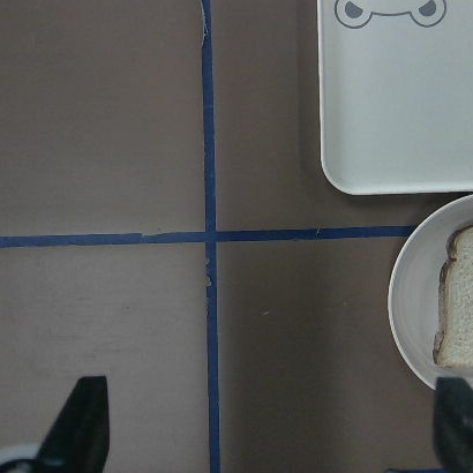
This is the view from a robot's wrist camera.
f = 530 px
Seen from the wrist camera, the plate at pixel (413, 283) is offset from the fingertips by 16.2 centimetres right.
In the gripper's forward direction, the gap from the tips to the plate at pixel (413, 283) measures 34.1 centimetres.
